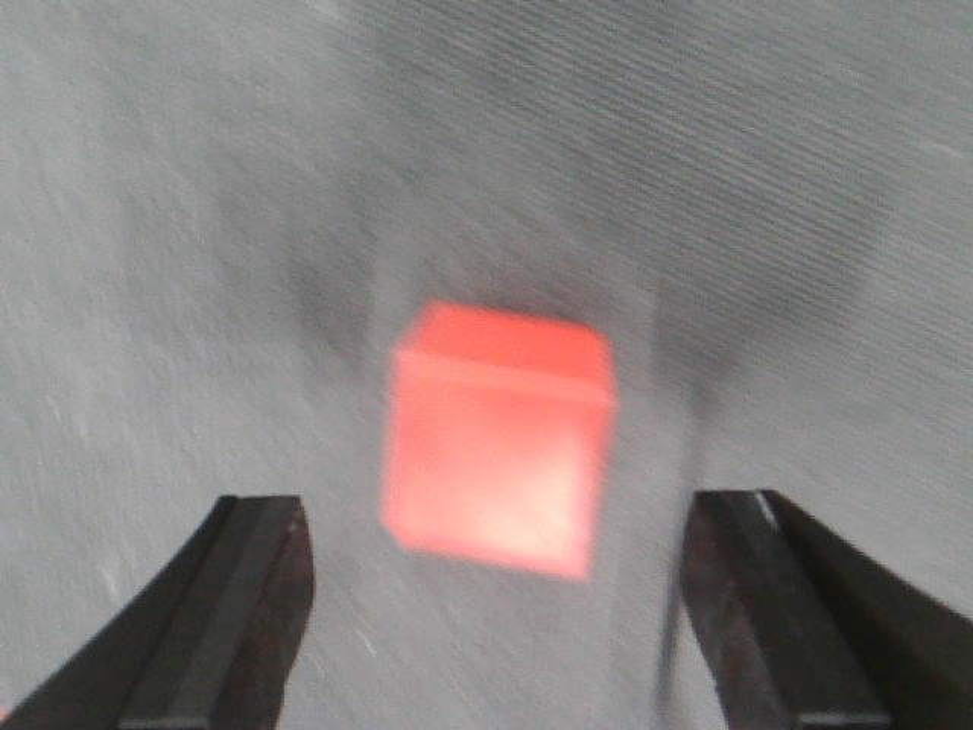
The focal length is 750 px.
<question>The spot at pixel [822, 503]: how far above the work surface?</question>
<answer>0.000 metres</answer>
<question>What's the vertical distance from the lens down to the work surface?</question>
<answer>0.144 metres</answer>
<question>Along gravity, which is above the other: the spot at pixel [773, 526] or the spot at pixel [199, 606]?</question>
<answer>the spot at pixel [199, 606]</answer>
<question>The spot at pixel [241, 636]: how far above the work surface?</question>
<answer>0.076 metres</answer>
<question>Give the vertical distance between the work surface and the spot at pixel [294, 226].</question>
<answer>0.000 metres</answer>
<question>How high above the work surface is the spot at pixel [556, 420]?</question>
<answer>0.031 metres</answer>
